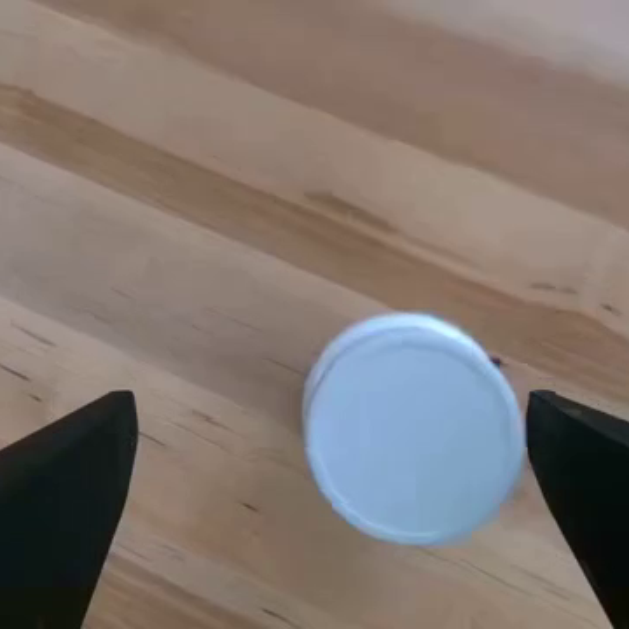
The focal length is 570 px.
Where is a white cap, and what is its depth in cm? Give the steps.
Position in the image: (413, 430)
Opposite edges: (304, 428), (521, 428)
Size in pixels = 521 - 304 = 217 px
True size ≈ 3.4 cm
Depth = focal length · true size / size in pixels = 570 · 3.4 / 217 = 8.9 cm
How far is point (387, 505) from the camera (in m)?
0.091
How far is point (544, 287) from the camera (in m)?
0.154
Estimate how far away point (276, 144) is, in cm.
16.4
